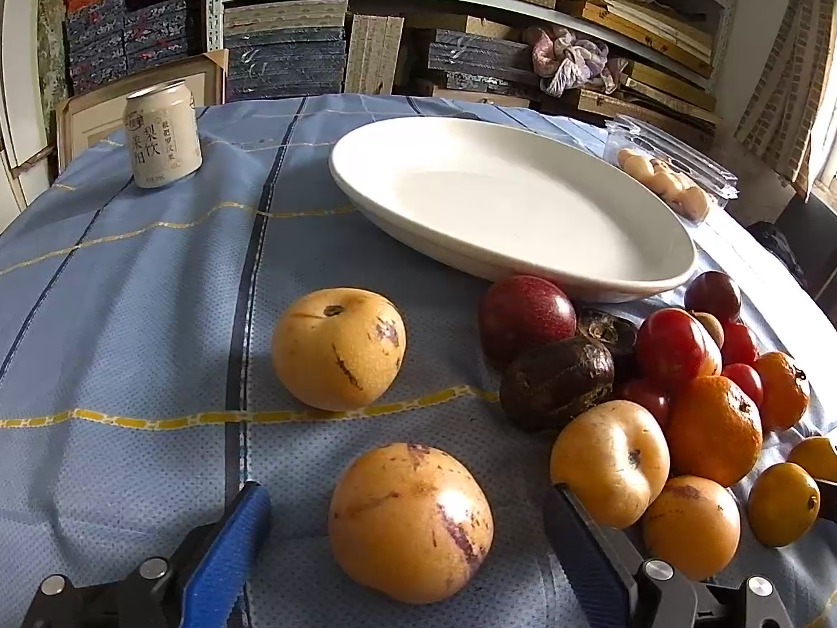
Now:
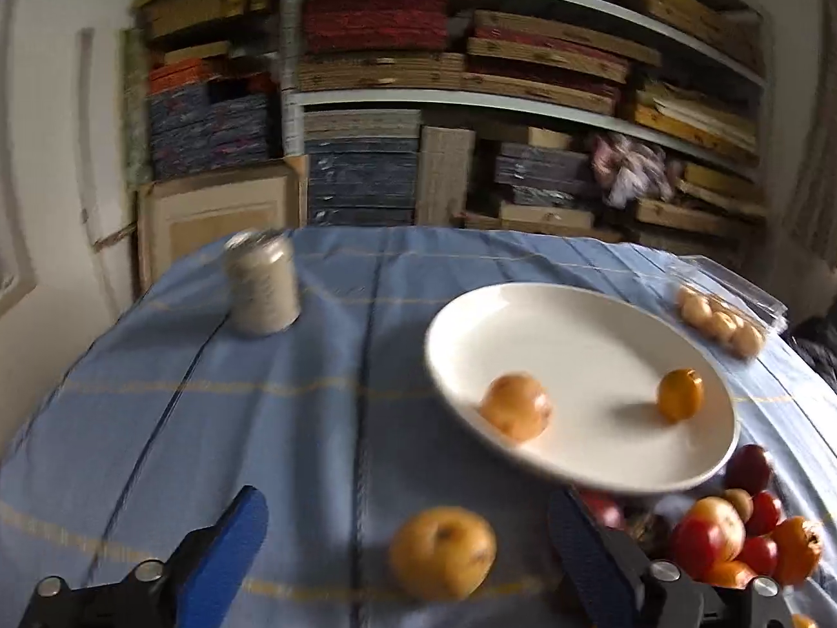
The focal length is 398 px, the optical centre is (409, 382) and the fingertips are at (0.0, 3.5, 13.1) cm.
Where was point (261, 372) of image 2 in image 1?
[156, 215]
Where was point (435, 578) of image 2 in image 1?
[325, 363]
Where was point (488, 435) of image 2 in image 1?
[406, 228]
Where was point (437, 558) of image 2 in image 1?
[324, 333]
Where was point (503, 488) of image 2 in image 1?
[426, 290]
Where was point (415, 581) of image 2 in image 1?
[299, 375]
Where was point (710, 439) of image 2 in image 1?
[668, 251]
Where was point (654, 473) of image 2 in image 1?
[608, 270]
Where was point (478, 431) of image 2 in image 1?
[393, 224]
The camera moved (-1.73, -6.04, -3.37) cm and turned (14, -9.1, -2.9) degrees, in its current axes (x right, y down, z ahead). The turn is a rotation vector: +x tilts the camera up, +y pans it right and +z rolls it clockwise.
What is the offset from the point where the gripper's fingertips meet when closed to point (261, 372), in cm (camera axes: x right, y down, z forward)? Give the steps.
In image 1: (156, 215)
Lens distortion: too large to triangulate
Depth ≈ 31.3 cm
Right of the camera ≈ -12.3 cm
Down from the camera ≈ -0.8 cm
From the fingertips = (right, down, depth) − fingertips = (-12.3, -0.8, 31.3) − (0.0, 3.5, 13.1) = (-12.3, -4.3, 18.2) cm
Would closing now pinch that exact spot? no
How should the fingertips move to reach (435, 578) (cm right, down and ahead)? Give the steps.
In image 1: (325, 363)
Lens distortion: too large to triangulate
Depth ≈ 15.2 cm
Right of the camera ≈ 1.1 cm
Down from the camera ≈ 8.2 cm
From the fingertips = (right, down, depth) − fingertips = (1.1, 8.2, 15.2) − (0.0, 3.5, 13.1) = (1.1, 4.7, 2.1) cm
Would closing now pinch that exact spot? no
